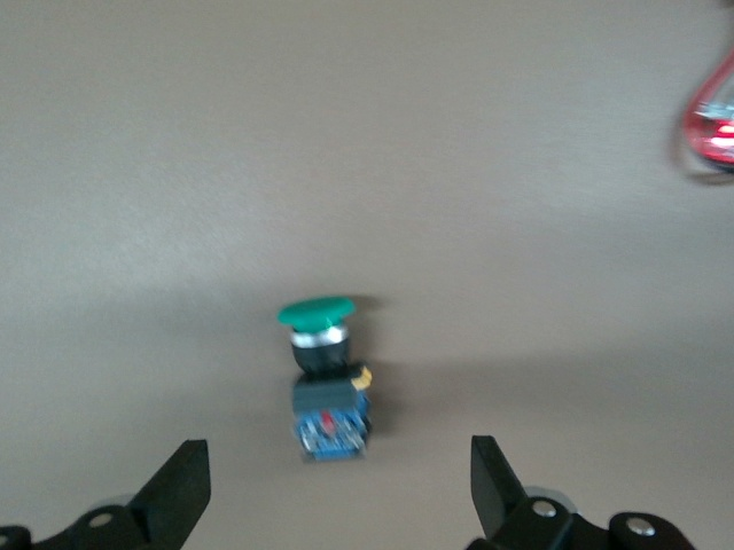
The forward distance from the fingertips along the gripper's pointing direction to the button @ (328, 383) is 0.055 meters.
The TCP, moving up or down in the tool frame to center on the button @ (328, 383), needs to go 0.007 meters up.
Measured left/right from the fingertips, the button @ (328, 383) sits 0.010 meters left.
